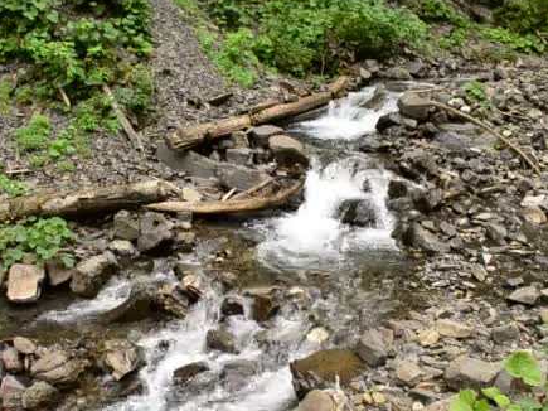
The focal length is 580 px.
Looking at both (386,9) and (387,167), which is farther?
(386,9)

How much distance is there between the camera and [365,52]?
13.1 metres

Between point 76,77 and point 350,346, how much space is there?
5.67 meters

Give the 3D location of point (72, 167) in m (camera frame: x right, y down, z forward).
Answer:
(-2.69, -0.51, 7.63)

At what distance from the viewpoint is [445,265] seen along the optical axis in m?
6.87

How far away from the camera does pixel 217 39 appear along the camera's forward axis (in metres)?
11.6

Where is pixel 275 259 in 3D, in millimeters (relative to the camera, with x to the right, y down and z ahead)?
(12, 649, 7080)

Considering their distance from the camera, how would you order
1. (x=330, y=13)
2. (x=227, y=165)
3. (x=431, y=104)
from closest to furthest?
(x=227, y=165) → (x=431, y=104) → (x=330, y=13)

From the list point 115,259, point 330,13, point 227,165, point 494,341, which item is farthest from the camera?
point 330,13

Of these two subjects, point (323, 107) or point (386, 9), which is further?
point (386, 9)

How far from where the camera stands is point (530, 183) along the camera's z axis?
8.56m

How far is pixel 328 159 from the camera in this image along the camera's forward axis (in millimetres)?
9200

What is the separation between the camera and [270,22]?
12650 millimetres

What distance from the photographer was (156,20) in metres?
10.8

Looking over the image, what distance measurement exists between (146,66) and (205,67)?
4.35 feet

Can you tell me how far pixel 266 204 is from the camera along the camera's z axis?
308 inches

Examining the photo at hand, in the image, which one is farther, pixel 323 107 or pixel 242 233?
pixel 323 107

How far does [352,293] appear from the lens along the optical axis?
6.46 m

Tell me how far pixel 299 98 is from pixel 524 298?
229 inches

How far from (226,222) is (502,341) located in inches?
144

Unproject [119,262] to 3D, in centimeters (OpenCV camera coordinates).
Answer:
(-179, 66, 662)

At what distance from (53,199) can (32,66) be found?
9.77 feet

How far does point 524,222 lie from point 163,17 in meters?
7.31
